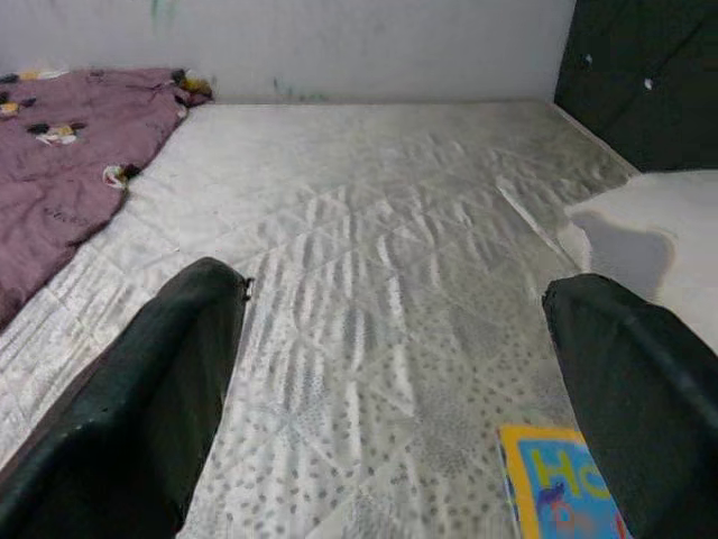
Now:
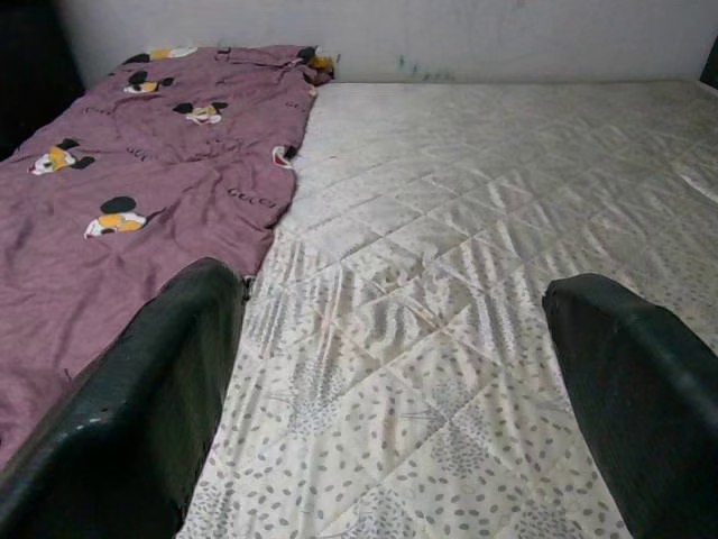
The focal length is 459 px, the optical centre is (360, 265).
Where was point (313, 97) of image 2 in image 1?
[181, 118]
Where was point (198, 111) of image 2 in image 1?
[52, 132]
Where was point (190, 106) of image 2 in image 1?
[45, 126]
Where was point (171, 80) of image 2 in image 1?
[33, 101]
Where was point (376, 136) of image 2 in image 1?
[225, 155]
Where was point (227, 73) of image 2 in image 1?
[94, 94]
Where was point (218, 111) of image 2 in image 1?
[74, 132]
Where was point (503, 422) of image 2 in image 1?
hidden
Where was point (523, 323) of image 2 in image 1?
[276, 330]
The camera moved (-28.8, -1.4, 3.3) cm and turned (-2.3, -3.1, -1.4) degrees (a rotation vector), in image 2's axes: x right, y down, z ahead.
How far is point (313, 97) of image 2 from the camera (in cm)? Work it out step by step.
Same point in image 1: (181, 118)
Lens distortion: small
Corrected for the turn = (181, 118) rotated by (2.3, 3.1, 1.4) degrees = (211, 96)
Shift in x = 211 - 313 = -102 px
Pixels from centre = 211 - 360 = -149 px
Depth = (focal length × move right - pixels from centre × move ahead) / shift = (459 × (-28.8) - (-149) × 3.3) / (-102) = (-13219.2 - (-491.7)) / (-102) = -12727.5 / (-102) = 124.8 cm
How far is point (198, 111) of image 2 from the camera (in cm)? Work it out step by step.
Same point in image 1: (52, 132)
Lens distortion: small
Corrected for the turn = (52, 132) rotated by (2.3, 3.1, 1.4) degrees = (87, 110)
Shift in x = 87 - 198 = -111 px
Pixels from centre = 87 - 360 = -273 px
Depth = (focal length × move right - pixels from centre × move ahead) / shift = (459 × (-28.8) - (-273) × 3.3) / (-111) = (-13219.2 - (-900.9)) / (-111) = -12318.3 / (-111) = 111.0 cm
